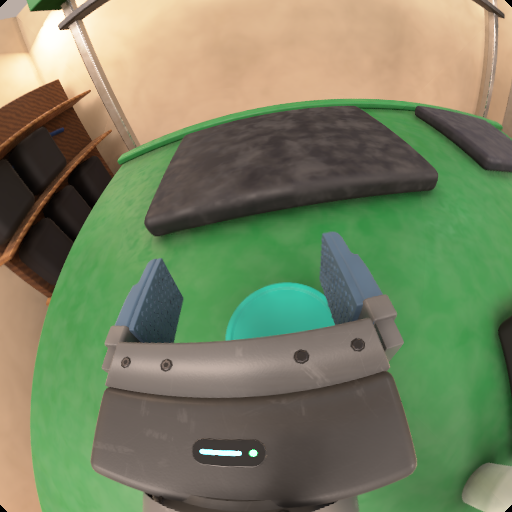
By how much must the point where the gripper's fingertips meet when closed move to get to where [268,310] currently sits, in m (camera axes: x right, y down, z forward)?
(0.019, 0.041, 0.060)

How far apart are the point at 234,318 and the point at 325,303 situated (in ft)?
0.273

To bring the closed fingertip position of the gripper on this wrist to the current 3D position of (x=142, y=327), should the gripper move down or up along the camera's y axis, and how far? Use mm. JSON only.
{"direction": "down", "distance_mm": 26}

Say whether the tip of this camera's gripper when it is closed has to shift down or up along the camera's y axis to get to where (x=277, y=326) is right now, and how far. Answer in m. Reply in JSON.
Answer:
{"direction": "down", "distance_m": 0.053}

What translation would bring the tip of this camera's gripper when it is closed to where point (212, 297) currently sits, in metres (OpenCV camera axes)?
(-0.050, 0.046, 0.145)

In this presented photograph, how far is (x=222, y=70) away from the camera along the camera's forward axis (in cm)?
111.2

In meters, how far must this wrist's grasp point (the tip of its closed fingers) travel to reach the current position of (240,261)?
0.170

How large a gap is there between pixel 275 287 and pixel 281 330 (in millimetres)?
42

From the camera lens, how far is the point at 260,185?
0.312 m

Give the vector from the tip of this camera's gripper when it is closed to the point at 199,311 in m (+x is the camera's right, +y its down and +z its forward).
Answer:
(-0.066, 0.064, 0.136)

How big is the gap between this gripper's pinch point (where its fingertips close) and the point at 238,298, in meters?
0.144

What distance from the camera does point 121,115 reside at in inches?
26.10

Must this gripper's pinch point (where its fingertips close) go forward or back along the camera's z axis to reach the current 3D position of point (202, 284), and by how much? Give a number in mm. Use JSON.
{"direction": "forward", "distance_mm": 160}

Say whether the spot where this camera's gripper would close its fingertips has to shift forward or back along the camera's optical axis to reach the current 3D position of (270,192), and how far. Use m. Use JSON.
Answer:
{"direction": "forward", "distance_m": 0.176}

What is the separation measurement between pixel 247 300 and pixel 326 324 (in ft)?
0.248

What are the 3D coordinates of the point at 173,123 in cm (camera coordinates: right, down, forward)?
(-66.1, -106.1, 140.9)

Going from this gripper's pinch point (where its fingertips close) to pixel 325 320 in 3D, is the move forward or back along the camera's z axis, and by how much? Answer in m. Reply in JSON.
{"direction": "forward", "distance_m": 0.043}

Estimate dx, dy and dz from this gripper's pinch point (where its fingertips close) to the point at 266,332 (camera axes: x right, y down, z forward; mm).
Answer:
(16, 58, 48)

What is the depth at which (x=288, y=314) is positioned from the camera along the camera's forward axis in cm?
18.4

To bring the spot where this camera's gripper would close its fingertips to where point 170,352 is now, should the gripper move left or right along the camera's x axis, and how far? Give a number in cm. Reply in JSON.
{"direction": "left", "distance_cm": 2.2}
